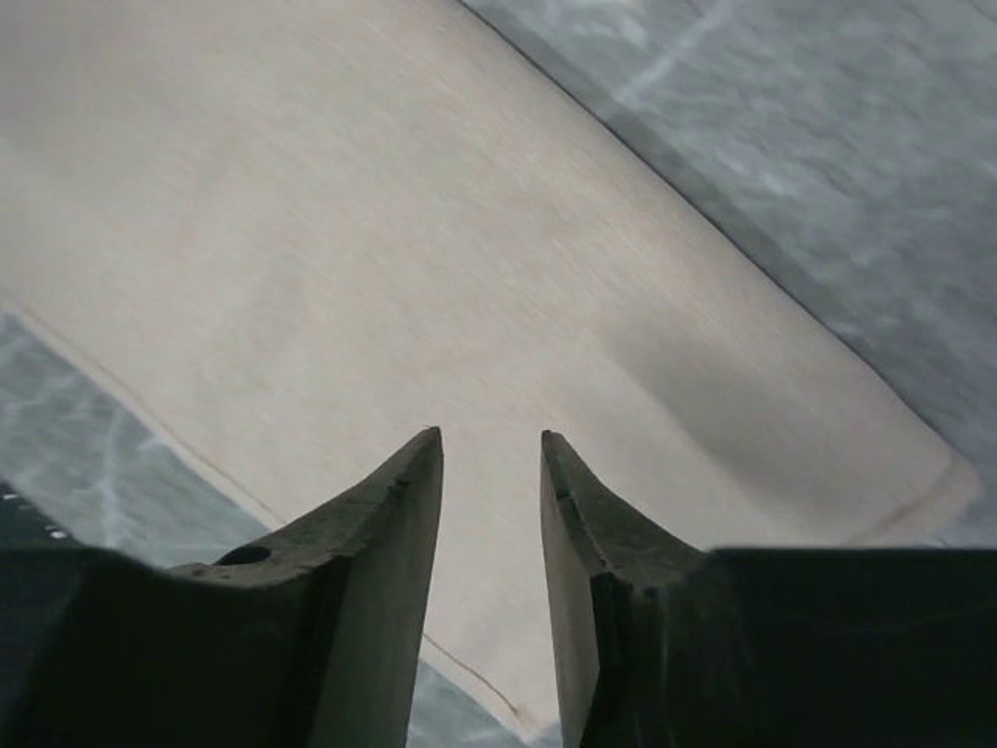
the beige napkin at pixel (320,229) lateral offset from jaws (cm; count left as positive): +7
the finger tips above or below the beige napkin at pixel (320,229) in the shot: below
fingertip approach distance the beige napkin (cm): 11
